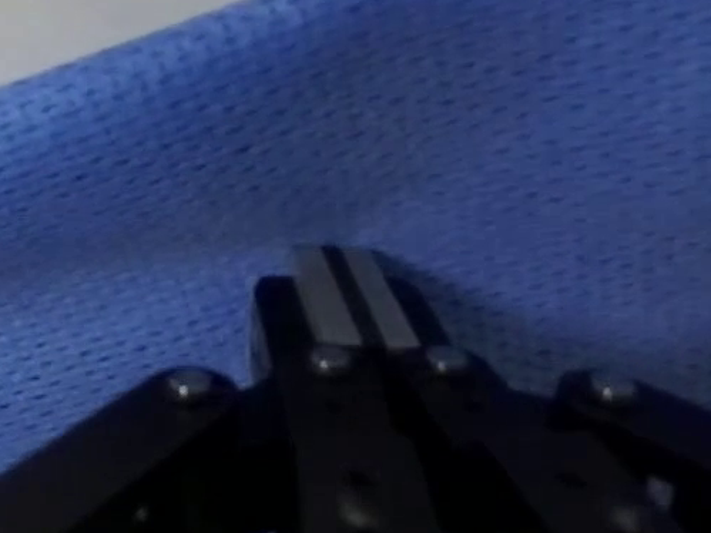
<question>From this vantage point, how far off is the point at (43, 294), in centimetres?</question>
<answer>16.7 centimetres</answer>
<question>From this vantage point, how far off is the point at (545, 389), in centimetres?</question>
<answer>19.3 centimetres</answer>
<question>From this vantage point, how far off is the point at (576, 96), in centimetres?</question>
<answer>15.8 centimetres</answer>
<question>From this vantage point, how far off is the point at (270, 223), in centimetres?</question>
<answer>16.5 centimetres</answer>
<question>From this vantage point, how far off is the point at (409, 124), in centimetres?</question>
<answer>15.7 centimetres</answer>
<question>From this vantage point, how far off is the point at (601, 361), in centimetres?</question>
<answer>19.0 centimetres</answer>
